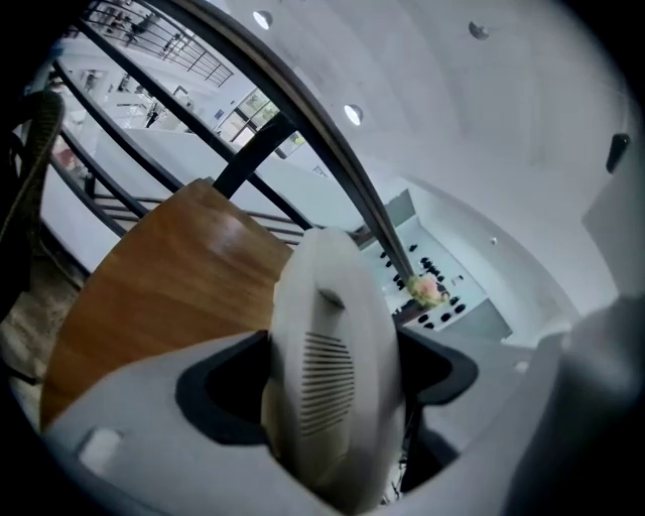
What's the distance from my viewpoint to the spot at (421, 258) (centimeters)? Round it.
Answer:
Approximately 407 cm.
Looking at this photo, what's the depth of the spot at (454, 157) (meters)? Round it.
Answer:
Estimated at 1.66 m.
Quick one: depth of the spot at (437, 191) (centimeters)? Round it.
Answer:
Roughly 219 cm.
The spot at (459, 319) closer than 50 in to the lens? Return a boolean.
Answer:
False
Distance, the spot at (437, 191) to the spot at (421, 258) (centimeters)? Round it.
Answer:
I'd say 238 cm.
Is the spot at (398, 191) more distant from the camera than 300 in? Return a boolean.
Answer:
False
